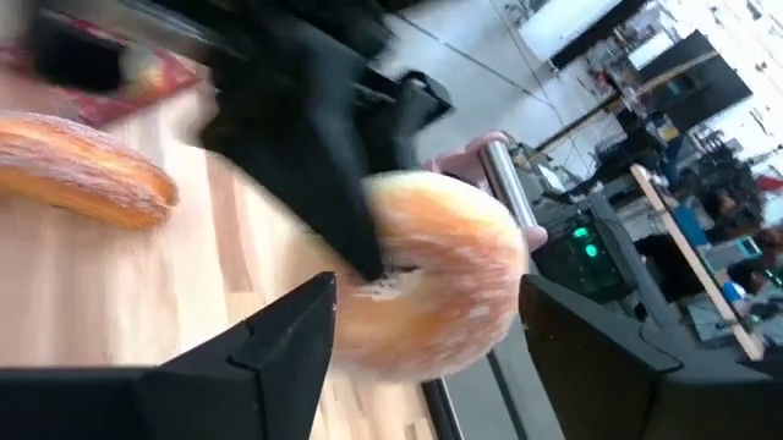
From the tips of the fingers, how far forward along the approach axis is the doughnut at pixel (447, 281), in centimeters? No need to be exact. Format: JSON
=> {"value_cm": 2}
Does the ray from the fingers go within 3cm of the doughnut at pixel (447, 281)? Format: JSON
=> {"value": true}
